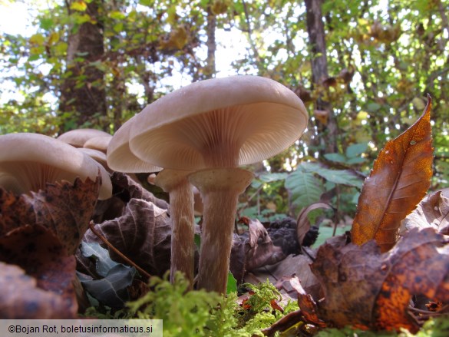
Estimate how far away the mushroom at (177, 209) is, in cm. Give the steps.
Edges: (113, 135), (193, 283)
Actual span: about 8.7 cm
Span in pixels = sqrt((193 - 113)^2 + (283 - 135)^2) = 168 px
Focal length: about 350 px
Distance = focal length * actual span / span in pixels = 350 * 8.7 / 168 = 18.1 cm
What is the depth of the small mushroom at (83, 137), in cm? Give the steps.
Edges: (58, 136), (111, 136)
Actual span: about 5.4 cm
Span in pixels = 111 - 58 = 53 px
Distance = focal length * actual span / span in pixels = 350 * 5.4 / 53 = 35.7 cm
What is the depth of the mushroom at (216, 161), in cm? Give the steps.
Edges: (295, 93), (199, 288)
Actual span: about 10.1 cm
Span in pixels = sqrt((295 - 199)^2 + (288 - 93)^2) = 217 px
Distance = focal length * actual span / span in pixels = 350 * 10.1 / 217 = 16.3 cm
